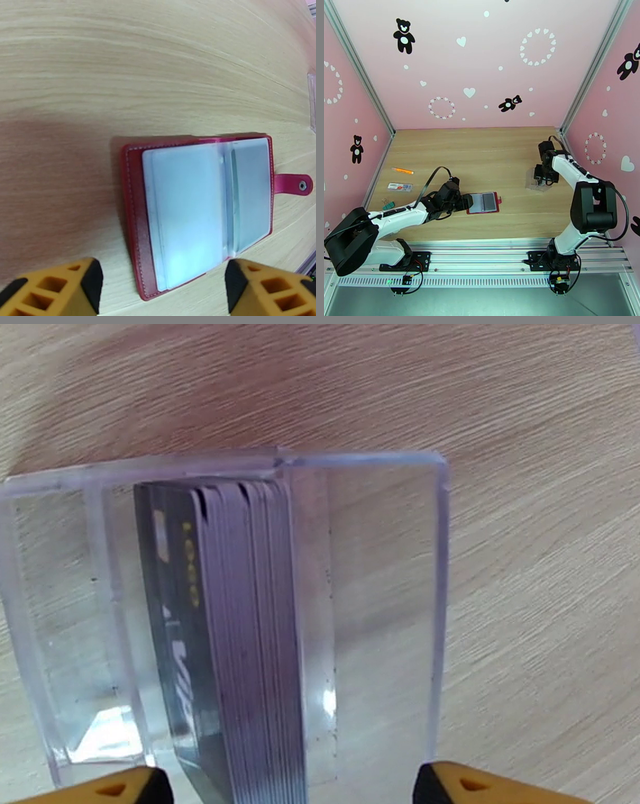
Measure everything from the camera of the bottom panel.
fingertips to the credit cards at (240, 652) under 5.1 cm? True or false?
true
